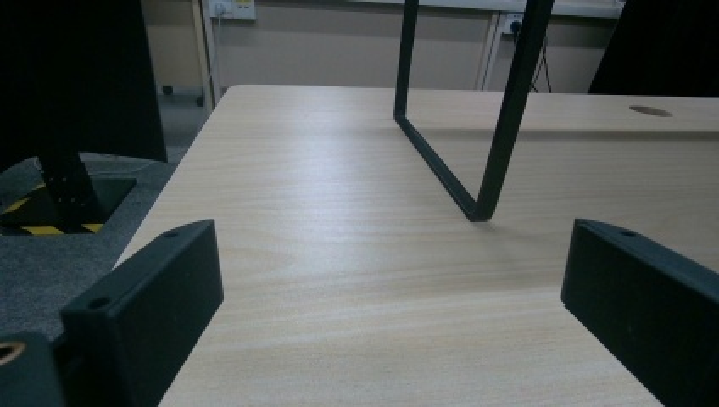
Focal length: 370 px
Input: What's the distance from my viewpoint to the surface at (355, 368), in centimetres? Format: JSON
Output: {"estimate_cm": 13.0}
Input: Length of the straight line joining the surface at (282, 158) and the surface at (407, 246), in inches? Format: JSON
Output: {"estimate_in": 5.2}
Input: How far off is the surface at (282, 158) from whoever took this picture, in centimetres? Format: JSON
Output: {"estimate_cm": 28.0}
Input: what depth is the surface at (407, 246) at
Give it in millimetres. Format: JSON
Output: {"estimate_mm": 195}
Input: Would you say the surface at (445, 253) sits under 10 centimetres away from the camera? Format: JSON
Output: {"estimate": false}
